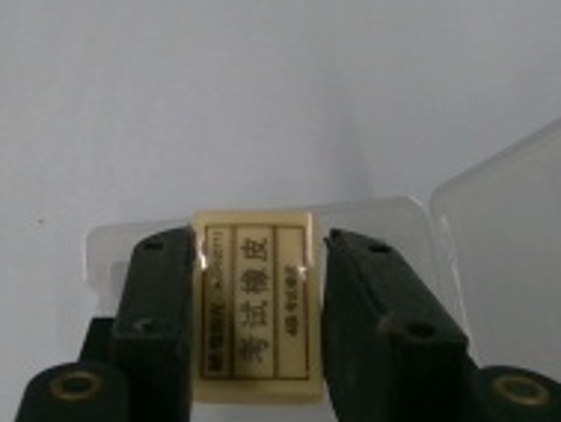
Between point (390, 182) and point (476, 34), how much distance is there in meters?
0.05

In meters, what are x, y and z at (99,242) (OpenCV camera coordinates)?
(-0.044, 0.007, 0.151)

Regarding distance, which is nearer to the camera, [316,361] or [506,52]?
[316,361]

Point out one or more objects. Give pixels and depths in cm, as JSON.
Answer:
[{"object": "printed label", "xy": [256, 310], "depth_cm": 9.0}]

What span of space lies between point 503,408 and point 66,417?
42mm

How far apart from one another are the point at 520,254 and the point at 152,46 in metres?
0.10

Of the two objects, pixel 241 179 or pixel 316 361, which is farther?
pixel 241 179

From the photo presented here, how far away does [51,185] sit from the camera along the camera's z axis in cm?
15.5

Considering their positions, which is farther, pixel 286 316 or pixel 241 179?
pixel 241 179

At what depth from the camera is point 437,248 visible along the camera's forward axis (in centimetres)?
15.8

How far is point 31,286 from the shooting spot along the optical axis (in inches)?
5.72

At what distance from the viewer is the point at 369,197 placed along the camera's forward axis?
0.16 metres

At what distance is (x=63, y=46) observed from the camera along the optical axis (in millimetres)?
170

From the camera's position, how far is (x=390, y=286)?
0.08 m

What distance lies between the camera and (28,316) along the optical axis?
0.14 meters

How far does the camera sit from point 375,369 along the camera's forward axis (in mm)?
72

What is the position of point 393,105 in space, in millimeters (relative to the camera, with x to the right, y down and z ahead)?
(28, -27, 172)
